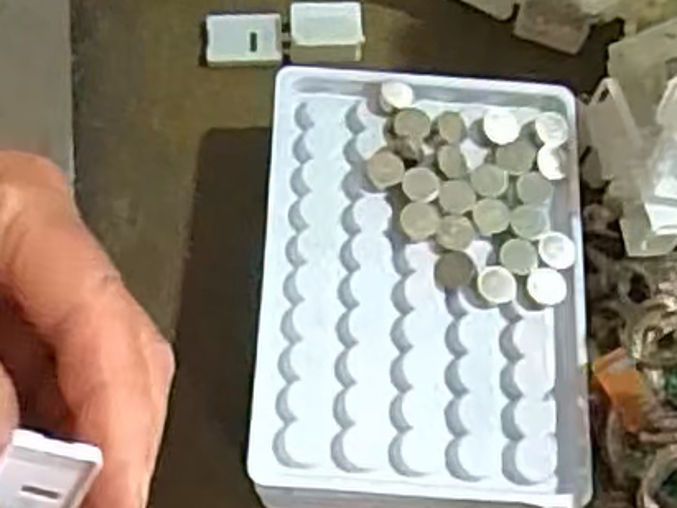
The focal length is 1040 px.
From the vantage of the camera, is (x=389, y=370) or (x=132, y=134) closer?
(x=389, y=370)

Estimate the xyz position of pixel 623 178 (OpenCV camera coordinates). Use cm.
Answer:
(8.7, -2.3, 32.0)

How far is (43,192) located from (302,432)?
96 mm

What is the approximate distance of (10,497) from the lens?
0.22 m

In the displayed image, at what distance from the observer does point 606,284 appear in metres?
0.33

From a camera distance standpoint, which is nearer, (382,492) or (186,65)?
(382,492)

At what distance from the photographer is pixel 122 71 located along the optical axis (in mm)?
366

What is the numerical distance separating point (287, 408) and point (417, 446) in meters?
0.04

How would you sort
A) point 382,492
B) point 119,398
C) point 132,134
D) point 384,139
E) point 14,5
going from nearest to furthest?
point 119,398, point 382,492, point 384,139, point 132,134, point 14,5

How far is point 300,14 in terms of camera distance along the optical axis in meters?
0.36

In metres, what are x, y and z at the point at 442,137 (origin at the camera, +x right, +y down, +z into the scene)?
(0.032, -0.036, 0.319)

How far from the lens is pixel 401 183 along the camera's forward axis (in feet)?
1.02

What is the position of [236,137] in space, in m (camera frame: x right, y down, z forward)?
(-0.035, -0.040, 0.355)

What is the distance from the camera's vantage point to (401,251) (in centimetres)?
31.1

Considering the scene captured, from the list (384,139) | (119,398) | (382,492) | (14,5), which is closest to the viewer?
(119,398)

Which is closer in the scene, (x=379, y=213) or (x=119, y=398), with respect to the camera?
(x=119, y=398)

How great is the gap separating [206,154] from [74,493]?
160 mm

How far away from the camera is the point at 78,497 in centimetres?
21.8

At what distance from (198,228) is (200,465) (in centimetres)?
7.8

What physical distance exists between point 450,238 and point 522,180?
0.03 meters

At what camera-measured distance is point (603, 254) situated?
1.068 feet

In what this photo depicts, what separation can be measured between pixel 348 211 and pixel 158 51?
105 millimetres

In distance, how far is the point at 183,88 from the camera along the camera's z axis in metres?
0.37
